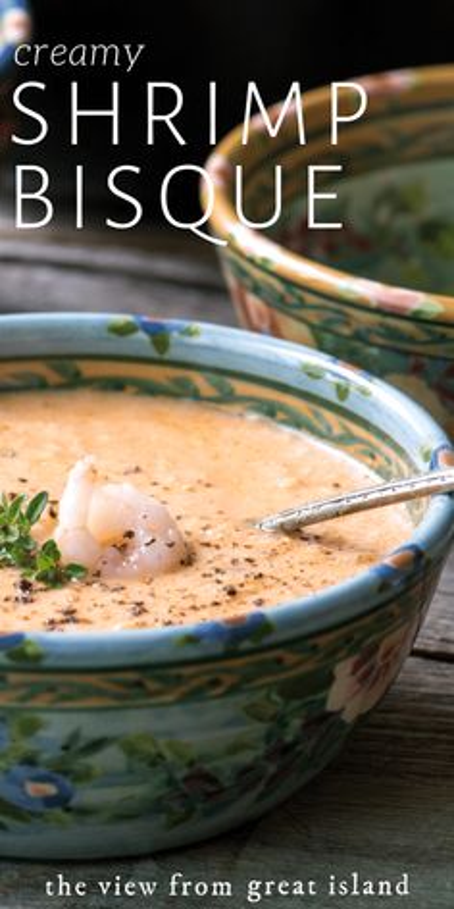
Planning a pinch grasp: is the cooked shrimp narrower than the 1 centimetre finger gap? no
How far into the scene is the cooked shrimp, counting from the camera (centimeters)? Answer in a sentence. The depth is 79.3 centimetres.
What is the true length of the cooked shrimp, not its size in pixels (centimeters)? Answer in a sentence. That's around 3.6 centimetres.
